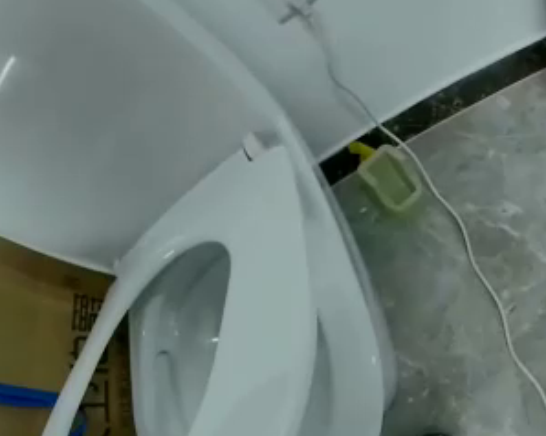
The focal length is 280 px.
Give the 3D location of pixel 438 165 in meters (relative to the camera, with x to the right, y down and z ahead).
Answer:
(0.387, -0.138, 0.658)

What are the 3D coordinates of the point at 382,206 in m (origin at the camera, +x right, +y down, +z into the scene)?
(0.250, -0.034, 0.662)

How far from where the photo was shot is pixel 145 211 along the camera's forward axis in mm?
359

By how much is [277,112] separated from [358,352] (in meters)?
0.264

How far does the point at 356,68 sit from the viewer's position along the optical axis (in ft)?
1.850

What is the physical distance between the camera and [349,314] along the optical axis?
0.708ft

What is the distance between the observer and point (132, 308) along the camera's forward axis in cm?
37.0

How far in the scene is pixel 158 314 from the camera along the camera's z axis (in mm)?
362

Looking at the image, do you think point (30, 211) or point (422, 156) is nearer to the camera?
point (30, 211)

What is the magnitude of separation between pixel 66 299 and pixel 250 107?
18.21 inches

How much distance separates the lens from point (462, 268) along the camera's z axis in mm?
533

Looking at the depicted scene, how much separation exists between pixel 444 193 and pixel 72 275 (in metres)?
0.816

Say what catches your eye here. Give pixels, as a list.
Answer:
- seat (240,354)

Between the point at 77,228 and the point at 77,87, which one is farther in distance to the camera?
the point at 77,228

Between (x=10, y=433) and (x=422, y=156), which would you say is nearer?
(x=10, y=433)

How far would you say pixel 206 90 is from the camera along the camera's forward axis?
0.887 ft

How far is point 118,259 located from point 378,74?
0.613m

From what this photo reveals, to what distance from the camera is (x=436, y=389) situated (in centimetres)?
44.6
